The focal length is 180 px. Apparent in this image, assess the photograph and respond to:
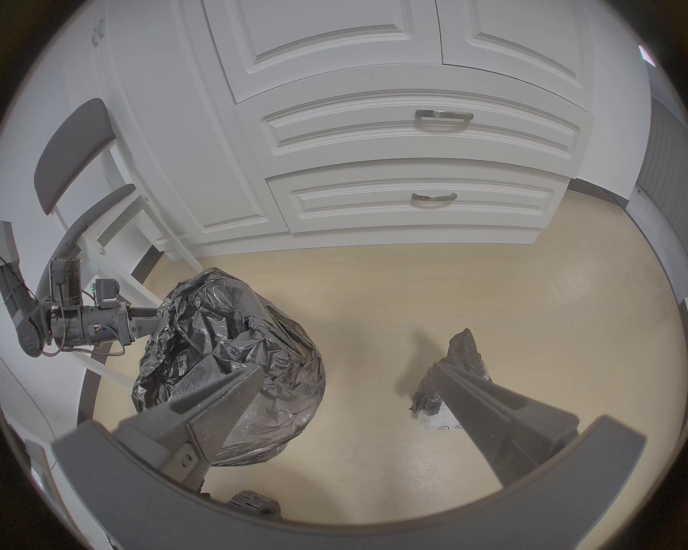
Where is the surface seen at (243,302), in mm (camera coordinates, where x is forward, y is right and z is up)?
(206, -121, -32)

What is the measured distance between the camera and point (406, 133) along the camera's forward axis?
11.38 inches

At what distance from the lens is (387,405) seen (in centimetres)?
30.1

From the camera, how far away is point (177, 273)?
0.692 meters

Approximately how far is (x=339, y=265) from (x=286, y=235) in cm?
19.9

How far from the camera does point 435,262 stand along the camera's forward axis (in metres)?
0.485

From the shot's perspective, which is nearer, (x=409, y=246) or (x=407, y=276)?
(x=407, y=276)

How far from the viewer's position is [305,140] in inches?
12.76

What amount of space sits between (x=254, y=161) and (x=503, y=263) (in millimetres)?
717

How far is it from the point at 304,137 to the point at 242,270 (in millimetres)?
480

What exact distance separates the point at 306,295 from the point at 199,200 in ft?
1.489

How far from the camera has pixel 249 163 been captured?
1.220 feet

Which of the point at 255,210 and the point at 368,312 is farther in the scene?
the point at 255,210

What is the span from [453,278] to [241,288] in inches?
18.69

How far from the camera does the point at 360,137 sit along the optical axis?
12.18 inches

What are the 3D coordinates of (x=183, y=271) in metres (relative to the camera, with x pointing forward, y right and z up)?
(0.692, -0.744, 0.021)

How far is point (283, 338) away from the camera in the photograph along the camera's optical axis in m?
0.178

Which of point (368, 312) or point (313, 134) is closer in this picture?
point (313, 134)

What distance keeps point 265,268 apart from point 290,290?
148 millimetres

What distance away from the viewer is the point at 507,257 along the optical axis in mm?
447

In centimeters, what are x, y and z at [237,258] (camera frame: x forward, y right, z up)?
(65.6, -41.2, 6.7)

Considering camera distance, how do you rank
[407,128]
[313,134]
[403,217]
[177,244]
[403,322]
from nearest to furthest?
[407,128]
[313,134]
[403,322]
[403,217]
[177,244]

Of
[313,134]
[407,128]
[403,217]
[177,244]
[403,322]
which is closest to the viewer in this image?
[407,128]
